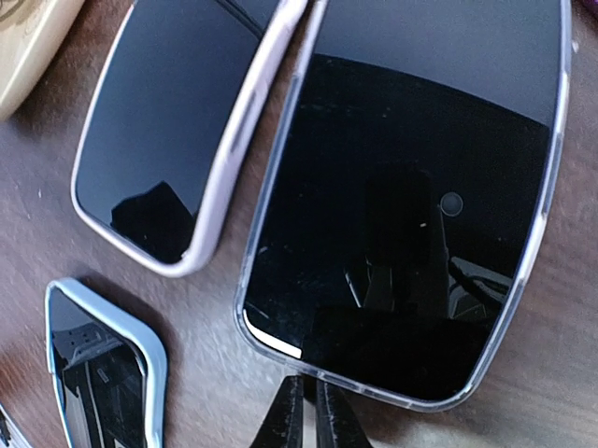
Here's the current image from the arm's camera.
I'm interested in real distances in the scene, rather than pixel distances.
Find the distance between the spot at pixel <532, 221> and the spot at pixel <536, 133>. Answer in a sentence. They're about 2.4 cm apart.
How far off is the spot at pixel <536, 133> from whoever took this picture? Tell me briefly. About 6.7 cm from the camera.
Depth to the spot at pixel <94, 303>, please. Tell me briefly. Close to 11.1 cm.
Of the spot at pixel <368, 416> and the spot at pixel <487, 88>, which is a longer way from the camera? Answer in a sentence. The spot at pixel <368, 416> is deeper.
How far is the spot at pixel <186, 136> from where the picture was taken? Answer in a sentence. It's 9.3 cm away.
